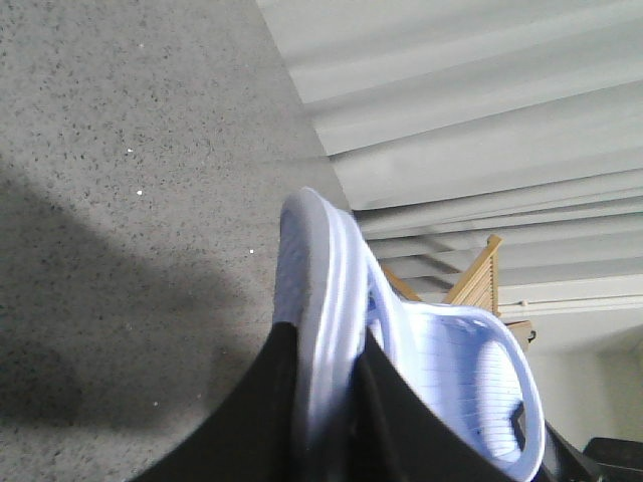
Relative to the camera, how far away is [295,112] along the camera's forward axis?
2.224 ft

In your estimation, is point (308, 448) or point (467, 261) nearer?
point (308, 448)

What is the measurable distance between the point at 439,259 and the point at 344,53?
654mm

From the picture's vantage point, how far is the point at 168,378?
0.331 metres

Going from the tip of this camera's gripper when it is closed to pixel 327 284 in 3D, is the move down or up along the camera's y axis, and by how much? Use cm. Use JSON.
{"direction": "up", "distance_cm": 1.9}

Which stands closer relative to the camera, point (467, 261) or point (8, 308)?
point (8, 308)

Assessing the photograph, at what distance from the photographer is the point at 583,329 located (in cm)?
152.6

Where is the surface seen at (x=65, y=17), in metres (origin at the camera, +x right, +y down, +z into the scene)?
(-0.142, -0.113, 0.278)

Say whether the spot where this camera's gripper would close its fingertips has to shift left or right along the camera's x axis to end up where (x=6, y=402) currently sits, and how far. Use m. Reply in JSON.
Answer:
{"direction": "left", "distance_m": 0.136}

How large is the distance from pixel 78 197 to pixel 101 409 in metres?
0.115

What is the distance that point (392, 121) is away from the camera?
0.753 m

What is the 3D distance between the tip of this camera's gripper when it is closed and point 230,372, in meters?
0.322

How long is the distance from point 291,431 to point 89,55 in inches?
10.88

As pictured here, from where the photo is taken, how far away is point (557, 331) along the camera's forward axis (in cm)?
155.7

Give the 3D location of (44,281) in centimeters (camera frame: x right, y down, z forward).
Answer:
(-13.5, 3.0, 24.3)

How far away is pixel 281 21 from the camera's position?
0.636 metres

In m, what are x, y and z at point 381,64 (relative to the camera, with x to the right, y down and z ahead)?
(0.078, -0.206, 0.656)

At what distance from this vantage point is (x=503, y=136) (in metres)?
0.785

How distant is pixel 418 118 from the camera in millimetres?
747

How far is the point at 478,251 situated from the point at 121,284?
96.5 centimetres

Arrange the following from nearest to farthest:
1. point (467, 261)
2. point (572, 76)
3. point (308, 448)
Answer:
point (308, 448)
point (572, 76)
point (467, 261)

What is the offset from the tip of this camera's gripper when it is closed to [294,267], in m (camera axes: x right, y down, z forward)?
(-0.007, -0.021, 0.011)

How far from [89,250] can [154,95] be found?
0.131 meters

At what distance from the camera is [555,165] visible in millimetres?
836

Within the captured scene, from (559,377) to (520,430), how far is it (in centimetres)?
167.7

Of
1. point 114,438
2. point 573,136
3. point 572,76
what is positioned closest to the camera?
point 114,438

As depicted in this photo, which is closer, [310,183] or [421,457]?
[421,457]
